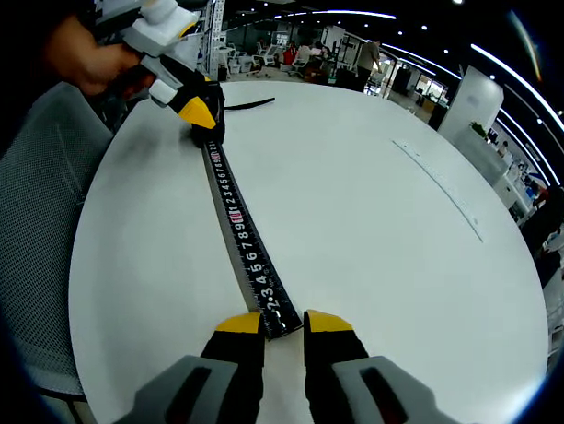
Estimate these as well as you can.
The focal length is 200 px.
| pixel (216, 149) depth from viewpoint | 22.7cm. |
| pixel (216, 149) ↔ pixel (166, 133) distance | 13.5cm. |
| estimated depth of pixel (218, 242) | 15.7cm. |
| pixel (166, 133) or pixel (433, 220) farther away | Pixel (166, 133). |
| pixel (242, 74)/pixel (247, 240) farther from lens | Pixel (242, 74). |
| pixel (385, 258) depth (from camera) | 17.0cm. |
| pixel (247, 240)–pixel (385, 258) distance | 13.3cm. |
